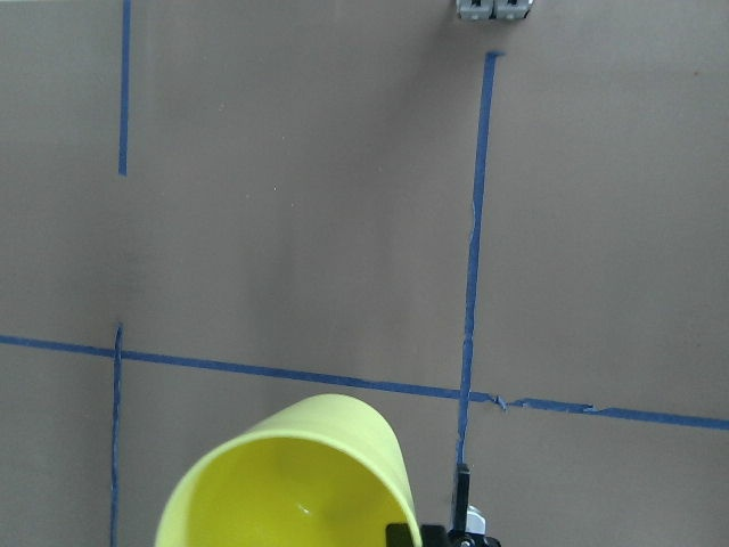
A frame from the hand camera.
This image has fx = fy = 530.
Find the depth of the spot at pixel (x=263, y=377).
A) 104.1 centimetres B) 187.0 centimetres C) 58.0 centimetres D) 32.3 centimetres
C) 58.0 centimetres
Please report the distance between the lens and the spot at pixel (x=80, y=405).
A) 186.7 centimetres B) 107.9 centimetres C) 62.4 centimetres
C) 62.4 centimetres
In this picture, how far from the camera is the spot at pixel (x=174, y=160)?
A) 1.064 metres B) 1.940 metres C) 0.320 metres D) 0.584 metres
D) 0.584 metres
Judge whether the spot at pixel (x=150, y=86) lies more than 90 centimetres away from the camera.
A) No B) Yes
A) No
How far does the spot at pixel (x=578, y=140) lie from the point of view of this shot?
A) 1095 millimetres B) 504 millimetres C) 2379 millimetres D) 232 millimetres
B) 504 millimetres
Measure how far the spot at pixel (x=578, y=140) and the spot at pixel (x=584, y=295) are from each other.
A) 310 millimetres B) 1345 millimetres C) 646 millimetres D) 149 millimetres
D) 149 millimetres
